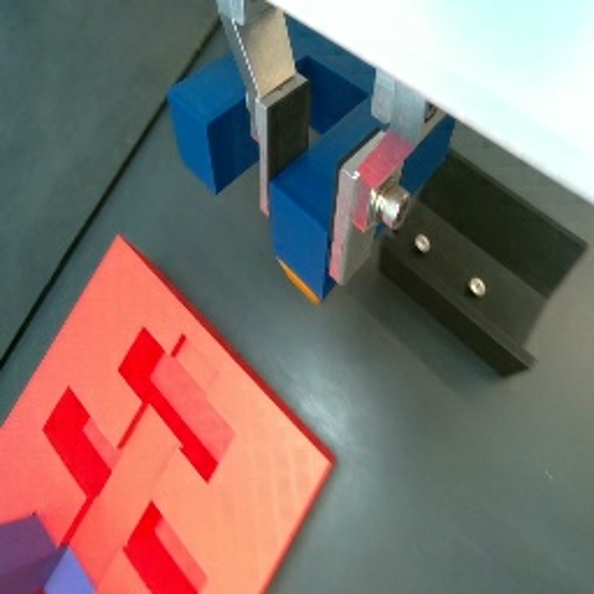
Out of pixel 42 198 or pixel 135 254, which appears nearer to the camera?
pixel 135 254

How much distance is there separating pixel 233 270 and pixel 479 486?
247 mm

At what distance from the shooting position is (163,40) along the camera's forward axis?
0.385m

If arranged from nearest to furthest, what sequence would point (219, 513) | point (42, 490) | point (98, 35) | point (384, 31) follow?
point (384, 31) < point (219, 513) < point (42, 490) < point (98, 35)

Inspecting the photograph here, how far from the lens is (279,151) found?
5.73 inches

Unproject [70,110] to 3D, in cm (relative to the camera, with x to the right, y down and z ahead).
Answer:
(-21.9, -14.2, 36.0)

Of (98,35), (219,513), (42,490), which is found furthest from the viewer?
(98,35)

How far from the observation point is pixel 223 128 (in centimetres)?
17.7

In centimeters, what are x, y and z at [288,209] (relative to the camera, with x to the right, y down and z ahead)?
(0.0, -2.7, 14.6)

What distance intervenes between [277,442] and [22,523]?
19.5 centimetres

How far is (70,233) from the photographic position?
38.1cm

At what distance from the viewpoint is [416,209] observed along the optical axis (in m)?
0.317

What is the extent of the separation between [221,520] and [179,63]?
350 mm

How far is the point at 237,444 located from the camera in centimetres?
26.1

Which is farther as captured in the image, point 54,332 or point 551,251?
point 54,332

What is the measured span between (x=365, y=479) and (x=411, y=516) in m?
0.040

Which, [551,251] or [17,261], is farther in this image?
[17,261]

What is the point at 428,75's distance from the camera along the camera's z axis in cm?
7.1

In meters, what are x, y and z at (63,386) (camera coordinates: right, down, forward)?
(-0.188, 0.054, 0.299)

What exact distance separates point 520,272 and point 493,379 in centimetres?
6.8

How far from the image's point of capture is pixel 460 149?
0.326 meters

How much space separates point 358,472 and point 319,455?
0.198 ft

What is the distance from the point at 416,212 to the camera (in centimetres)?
31.7
